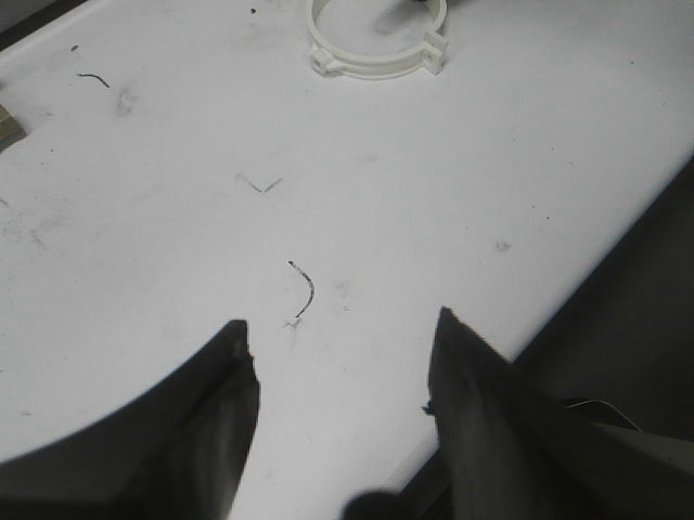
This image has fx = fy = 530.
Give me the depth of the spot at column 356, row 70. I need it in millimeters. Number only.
446
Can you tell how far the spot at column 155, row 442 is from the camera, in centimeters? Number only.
7.1
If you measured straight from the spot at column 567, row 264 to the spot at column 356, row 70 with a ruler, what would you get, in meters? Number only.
0.228
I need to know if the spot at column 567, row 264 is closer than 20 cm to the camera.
no
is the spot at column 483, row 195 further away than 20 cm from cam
yes
